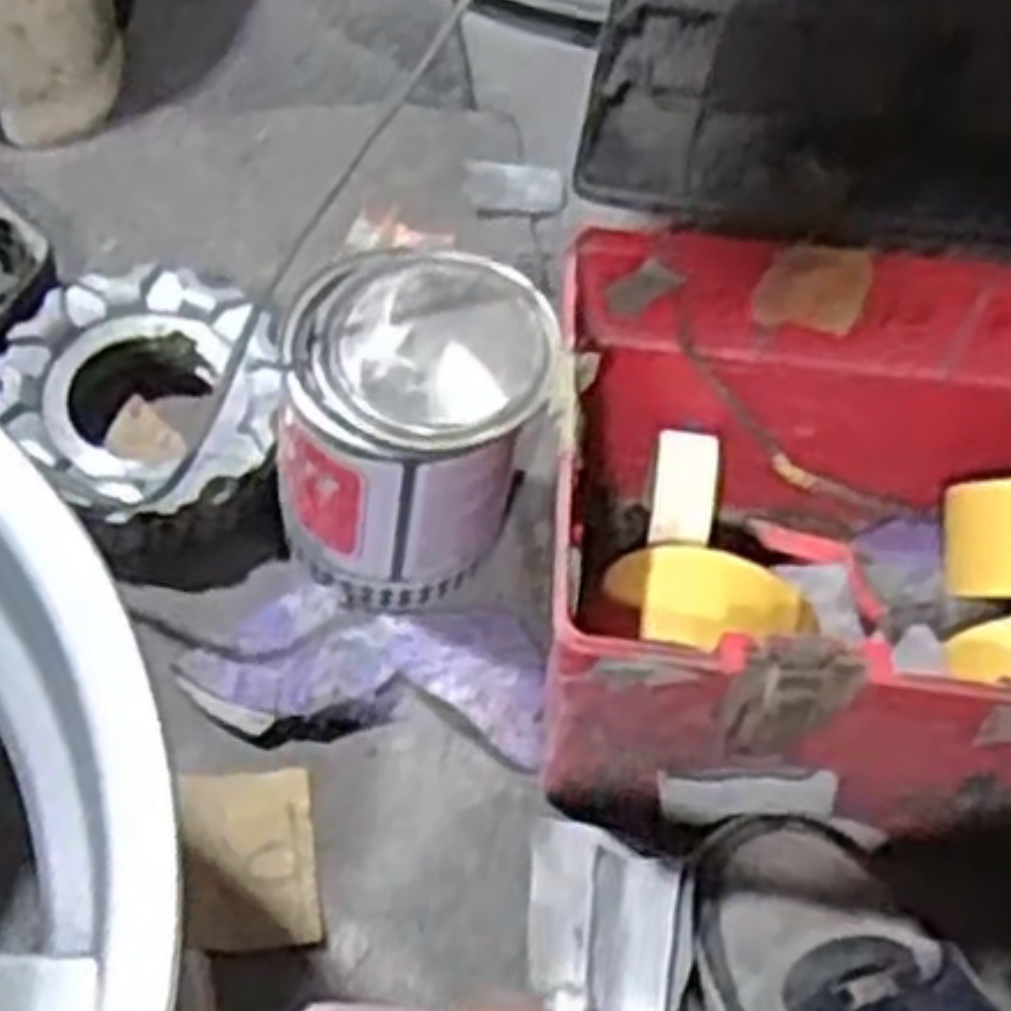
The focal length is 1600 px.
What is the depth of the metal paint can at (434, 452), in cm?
69.7
